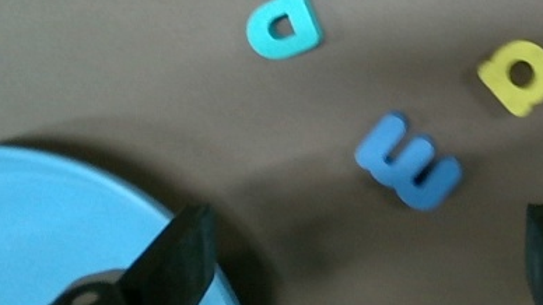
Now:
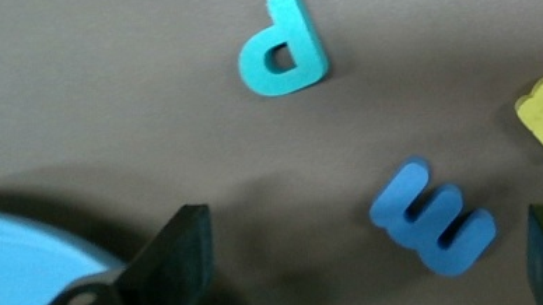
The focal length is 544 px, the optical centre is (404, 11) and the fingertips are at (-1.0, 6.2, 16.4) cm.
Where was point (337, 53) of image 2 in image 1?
[330, 24]
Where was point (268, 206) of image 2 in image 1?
[270, 153]
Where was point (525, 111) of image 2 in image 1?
[486, 73]
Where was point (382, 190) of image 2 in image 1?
[366, 138]
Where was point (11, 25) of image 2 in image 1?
out of view
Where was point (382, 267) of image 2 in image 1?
[367, 204]
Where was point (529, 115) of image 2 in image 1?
[489, 77]
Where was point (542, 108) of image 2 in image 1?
[500, 71]
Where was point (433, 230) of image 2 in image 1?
[408, 171]
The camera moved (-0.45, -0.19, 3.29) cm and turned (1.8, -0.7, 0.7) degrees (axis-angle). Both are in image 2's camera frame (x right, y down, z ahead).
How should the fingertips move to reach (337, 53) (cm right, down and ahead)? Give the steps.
In image 1: (330, 24)
Lens distortion: small
Without the rotation = (330, 24) rotated by (-1.8, 0.7, -0.7) degrees = (337, 42)
Parallax in y = 42 − 53 = -11 px
Pixels from centre = 42 − 11 = 31 px
Depth = (focal length × move down − pixels from centre × move ahead) / parallax = (544 × (-0.19) − 31 × 3.29) / (-11) = (-103.36 − 101.99) / (-11) = -205.35 / (-11) = 18.7 cm
Right of the camera = (x − centre x) × depth / focal length = (337 − 404) × 18.7 / 544 = -2.3 cm
Down from the camera = (y − centre y) × depth / focal length = (53 − 11) × 18.7 / 544 = 1.4 cm
Offset = (right, down, depth) − fingertips = (-2.3, 1.4, 18.7) − (-1.0, 6.2, 16.4) = (-1.3, -4.8, 2.3) cm
Is that point where the fingertips would close? no
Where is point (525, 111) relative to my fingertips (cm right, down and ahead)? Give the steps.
In image 1: (486, 73)
Lens distortion: small
Without the rotation = (486, 73) rotated by (-1.8, 0.7, -0.7) degrees = (494, 89)
Parallax in x = 494 − 525 = -31 px
Pixels from centre = 494 − 404 = 90 px
Depth = (focal length × move right − pixels from centre × move ahead) / parallax = (544 × (-0.45) − 90 × 3.29) / (-31) = (-244.8 − 296.1) / (-31) = -540.9 / (-31) = 17.4 cm
Right of the camera = (x − centre x) × depth / focal length = (525 − 404) × 17.4 / 544 = 3.9 cm
Down from the camera = (y − centre y) × depth / focal length = (111 − 11) × 17.4 / 544 = 3.2 cm
Offset = (right, down, depth) − fingertips = (3.9, 3.2, 17.4) − (-1.0, 6.2, 16.4) = (4.9, -3.0, 1.0) cm
Is that point where the fingertips would close? no
